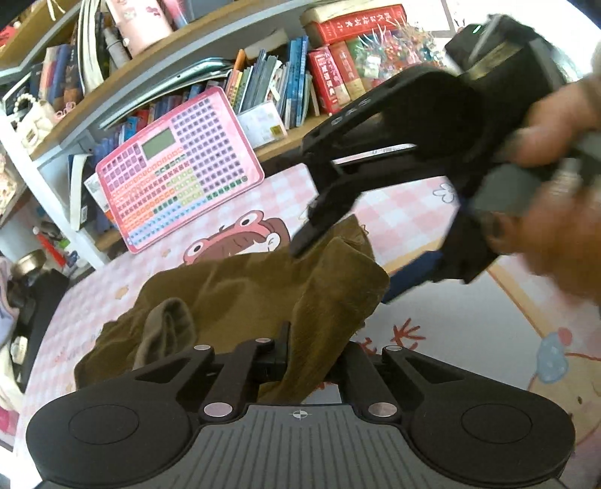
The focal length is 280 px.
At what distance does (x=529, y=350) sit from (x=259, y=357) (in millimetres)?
186

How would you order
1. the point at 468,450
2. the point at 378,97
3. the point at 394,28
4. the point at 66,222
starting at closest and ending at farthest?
1. the point at 468,450
2. the point at 378,97
3. the point at 394,28
4. the point at 66,222

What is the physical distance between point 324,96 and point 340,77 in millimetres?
84

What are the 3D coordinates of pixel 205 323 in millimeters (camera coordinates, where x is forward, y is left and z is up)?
(251, 91, -61)

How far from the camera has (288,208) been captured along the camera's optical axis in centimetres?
39.1

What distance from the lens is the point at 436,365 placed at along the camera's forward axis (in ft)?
0.256

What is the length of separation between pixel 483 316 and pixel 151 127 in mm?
589

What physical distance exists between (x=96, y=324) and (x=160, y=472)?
19.05 inches

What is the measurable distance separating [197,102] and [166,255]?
0.956 feet

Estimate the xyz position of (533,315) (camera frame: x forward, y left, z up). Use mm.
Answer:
(157, -178, -43)

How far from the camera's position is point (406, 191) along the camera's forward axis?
32.3 cm

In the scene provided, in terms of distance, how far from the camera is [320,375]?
9.8 centimetres

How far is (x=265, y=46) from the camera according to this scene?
18.00 inches

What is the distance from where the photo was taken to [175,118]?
1.468 feet

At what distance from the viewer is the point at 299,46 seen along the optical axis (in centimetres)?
43.7

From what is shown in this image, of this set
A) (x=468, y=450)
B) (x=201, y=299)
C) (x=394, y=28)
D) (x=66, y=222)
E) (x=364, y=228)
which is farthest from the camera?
(x=66, y=222)

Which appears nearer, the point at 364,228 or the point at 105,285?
the point at 364,228

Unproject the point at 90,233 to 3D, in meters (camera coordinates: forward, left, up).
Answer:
(0.545, 0.518, 0.065)

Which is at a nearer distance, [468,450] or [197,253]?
[468,450]

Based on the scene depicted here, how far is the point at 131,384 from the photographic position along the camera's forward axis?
0.206ft

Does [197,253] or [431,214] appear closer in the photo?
[431,214]

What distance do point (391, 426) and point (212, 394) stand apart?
4.5 cm

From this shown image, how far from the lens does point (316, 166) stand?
12.2 cm
